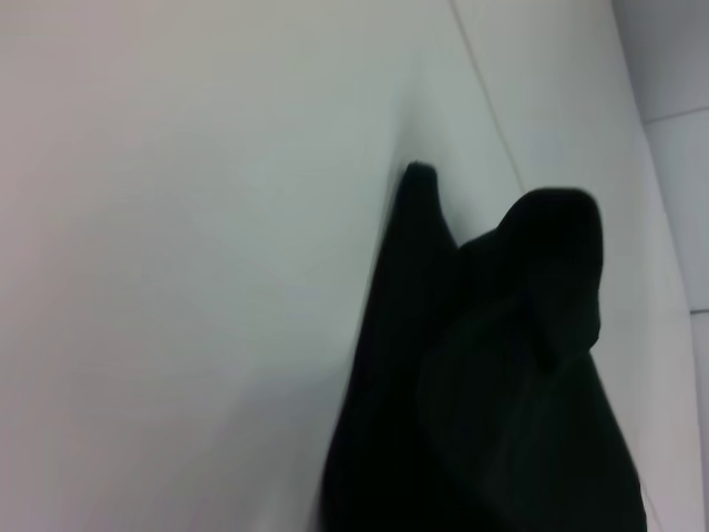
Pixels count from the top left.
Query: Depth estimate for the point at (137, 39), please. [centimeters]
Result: Around 15.4 centimeters.
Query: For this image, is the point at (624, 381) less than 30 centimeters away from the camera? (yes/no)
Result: No.
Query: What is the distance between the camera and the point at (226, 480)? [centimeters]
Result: Around 15.8 centimeters.
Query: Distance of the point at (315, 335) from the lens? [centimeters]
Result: Around 19.8 centimeters.
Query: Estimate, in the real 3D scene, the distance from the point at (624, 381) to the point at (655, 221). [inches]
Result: Around 15.8 inches.
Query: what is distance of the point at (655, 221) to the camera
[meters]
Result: Around 0.916 meters.
